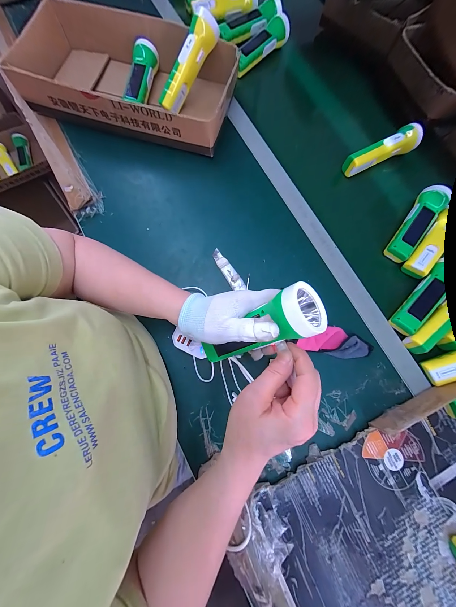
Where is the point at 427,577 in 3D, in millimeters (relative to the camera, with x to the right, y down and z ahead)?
(298, 410, 323)

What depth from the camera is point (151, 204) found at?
0.45m

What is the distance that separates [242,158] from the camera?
47.5cm

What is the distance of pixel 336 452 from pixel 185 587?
264 mm

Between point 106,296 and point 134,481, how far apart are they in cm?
20.8

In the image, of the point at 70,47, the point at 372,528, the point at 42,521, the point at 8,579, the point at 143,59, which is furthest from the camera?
the point at 70,47

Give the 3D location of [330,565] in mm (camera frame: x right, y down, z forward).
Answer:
(151, 389, 320)

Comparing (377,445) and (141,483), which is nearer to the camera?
(141,483)

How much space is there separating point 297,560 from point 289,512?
0.07m

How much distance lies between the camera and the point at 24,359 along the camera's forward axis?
173 millimetres

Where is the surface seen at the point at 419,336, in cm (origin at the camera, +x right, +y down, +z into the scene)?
(33.7, 5.9, 38.0)

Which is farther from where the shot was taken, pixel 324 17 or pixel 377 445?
pixel 324 17

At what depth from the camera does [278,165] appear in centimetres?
47.8

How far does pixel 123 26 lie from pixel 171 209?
0.40 metres

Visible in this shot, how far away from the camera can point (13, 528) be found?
13.9cm

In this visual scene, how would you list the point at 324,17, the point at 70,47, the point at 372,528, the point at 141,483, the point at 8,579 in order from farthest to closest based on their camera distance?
1. the point at 324,17
2. the point at 70,47
3. the point at 372,528
4. the point at 141,483
5. the point at 8,579

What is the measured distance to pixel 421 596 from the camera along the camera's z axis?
318mm

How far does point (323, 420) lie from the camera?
1.221ft

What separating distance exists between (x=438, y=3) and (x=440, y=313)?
2.222 ft

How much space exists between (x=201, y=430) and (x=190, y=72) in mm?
696

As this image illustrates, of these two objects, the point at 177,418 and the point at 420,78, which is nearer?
the point at 177,418

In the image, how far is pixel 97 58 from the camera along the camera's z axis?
0.52 metres

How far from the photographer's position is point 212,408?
373mm
